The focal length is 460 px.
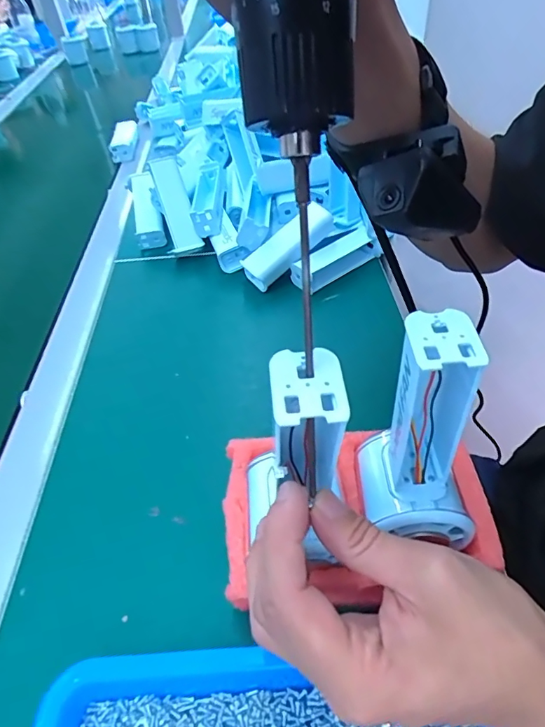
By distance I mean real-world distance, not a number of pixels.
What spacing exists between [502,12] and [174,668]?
18.69 inches

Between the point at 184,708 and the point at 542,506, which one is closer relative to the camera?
the point at 184,708

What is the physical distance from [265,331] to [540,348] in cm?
39.1

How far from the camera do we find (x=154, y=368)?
16.01 inches

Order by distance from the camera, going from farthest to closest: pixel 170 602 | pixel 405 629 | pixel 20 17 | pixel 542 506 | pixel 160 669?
pixel 20 17 → pixel 542 506 → pixel 170 602 → pixel 160 669 → pixel 405 629

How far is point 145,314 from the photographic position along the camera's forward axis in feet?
1.511

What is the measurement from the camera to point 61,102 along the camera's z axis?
62.24 inches

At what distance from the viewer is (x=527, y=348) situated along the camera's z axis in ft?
1.959

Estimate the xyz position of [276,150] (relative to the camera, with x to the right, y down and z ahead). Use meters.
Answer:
(0.005, -0.282, 0.606)

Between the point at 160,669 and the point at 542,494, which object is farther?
the point at 542,494

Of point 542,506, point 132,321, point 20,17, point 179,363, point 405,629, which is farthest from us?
point 20,17

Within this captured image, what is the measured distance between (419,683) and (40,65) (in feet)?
5.985

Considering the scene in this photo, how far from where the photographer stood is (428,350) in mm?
174

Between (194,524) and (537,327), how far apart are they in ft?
1.673

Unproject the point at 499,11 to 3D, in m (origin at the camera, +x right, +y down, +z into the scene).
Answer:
(0.166, -0.258, 0.335)

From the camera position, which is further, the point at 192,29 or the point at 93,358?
the point at 192,29

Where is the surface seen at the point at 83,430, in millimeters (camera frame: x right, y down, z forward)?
(-147, 52, 356)

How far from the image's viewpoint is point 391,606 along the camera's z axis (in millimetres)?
164

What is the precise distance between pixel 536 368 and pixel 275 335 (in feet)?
1.267

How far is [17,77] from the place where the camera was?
4.438ft

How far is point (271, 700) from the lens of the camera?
227 mm

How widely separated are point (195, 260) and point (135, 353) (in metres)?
0.164

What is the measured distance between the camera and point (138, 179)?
56.8cm
